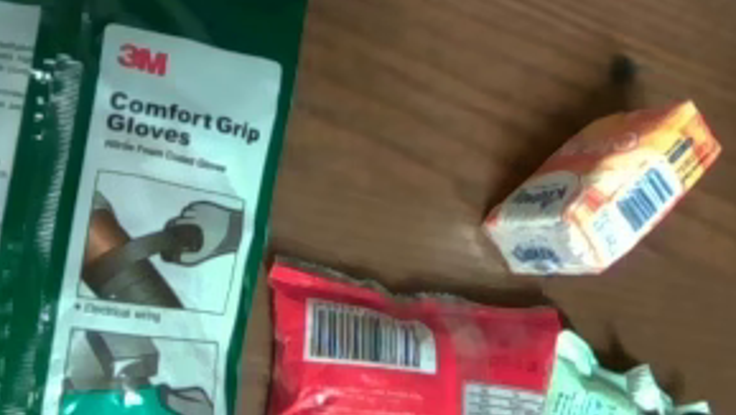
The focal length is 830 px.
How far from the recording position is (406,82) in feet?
1.025

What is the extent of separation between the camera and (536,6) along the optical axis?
34.0cm

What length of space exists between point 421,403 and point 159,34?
0.477 ft

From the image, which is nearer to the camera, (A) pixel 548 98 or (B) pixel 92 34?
(B) pixel 92 34

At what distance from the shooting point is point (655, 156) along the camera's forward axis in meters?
0.294

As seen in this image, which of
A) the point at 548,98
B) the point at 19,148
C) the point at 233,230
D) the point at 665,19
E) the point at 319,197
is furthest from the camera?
the point at 665,19

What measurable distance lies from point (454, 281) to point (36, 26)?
0.572 ft

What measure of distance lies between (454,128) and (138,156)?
12.5cm

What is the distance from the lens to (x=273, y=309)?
280 mm

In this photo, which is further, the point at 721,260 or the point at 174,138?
the point at 721,260

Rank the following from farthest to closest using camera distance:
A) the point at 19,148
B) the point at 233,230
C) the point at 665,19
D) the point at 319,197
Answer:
the point at 665,19
the point at 319,197
the point at 233,230
the point at 19,148

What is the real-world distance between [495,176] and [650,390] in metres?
0.102

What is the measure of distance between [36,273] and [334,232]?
0.104 meters

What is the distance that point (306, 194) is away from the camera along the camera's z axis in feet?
0.963

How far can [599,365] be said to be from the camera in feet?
1.075

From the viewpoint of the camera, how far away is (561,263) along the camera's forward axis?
0.955 feet

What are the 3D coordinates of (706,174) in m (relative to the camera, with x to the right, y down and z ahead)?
(0.149, -0.015, 0.378)

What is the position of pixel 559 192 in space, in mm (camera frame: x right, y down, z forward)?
(65, -6, 291)

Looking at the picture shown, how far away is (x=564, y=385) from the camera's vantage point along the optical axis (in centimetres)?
30.9

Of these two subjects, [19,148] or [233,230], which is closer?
[19,148]

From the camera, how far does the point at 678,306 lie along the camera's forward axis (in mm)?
367

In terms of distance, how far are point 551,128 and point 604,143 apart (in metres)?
0.038

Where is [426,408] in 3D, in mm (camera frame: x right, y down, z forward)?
(18, 64, 272)
